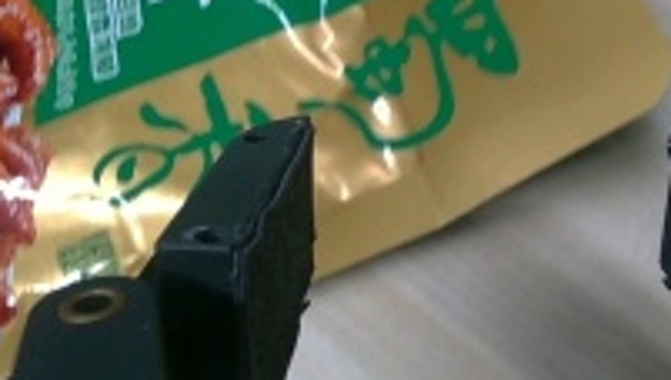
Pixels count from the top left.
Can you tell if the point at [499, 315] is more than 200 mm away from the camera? No
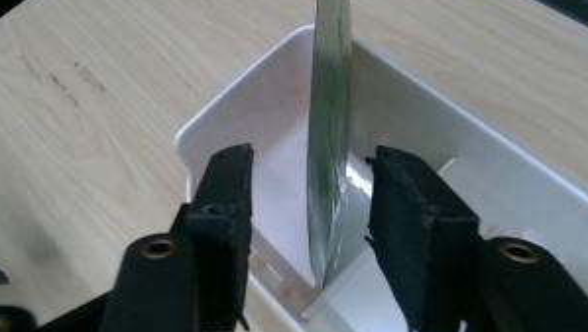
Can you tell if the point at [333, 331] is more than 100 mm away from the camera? Yes
